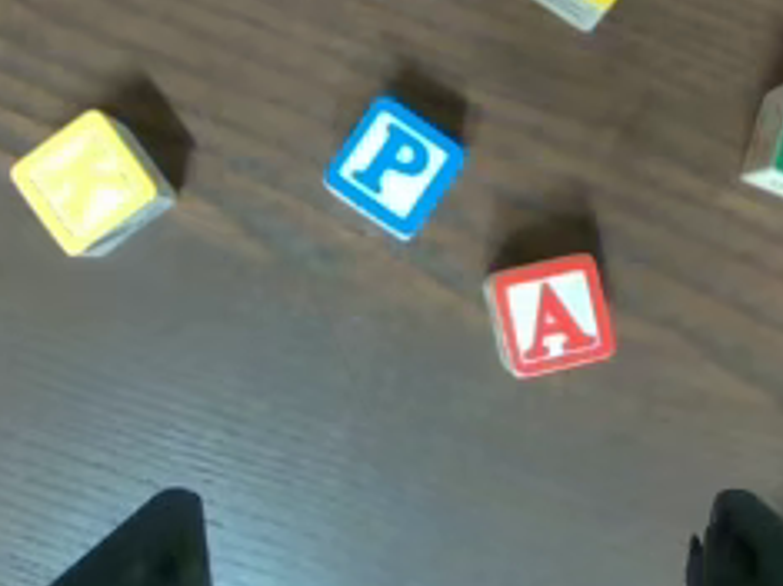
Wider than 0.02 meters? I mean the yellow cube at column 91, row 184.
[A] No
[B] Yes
[B]
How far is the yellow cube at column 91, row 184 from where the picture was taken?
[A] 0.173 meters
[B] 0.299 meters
[B]
